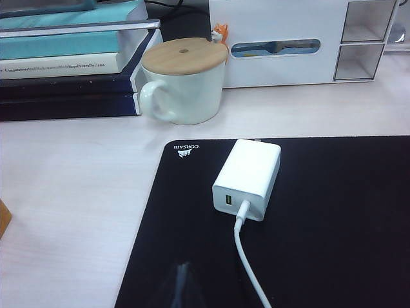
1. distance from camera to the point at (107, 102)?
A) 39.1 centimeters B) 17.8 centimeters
A
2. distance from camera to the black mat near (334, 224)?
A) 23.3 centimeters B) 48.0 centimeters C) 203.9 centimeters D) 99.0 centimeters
A
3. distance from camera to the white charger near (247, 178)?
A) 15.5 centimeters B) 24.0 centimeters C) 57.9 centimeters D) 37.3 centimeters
B
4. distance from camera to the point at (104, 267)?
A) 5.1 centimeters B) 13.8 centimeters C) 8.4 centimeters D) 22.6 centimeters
D
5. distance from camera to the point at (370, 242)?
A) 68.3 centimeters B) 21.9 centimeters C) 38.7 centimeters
B
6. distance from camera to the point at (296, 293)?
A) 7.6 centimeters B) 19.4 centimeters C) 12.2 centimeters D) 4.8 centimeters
B
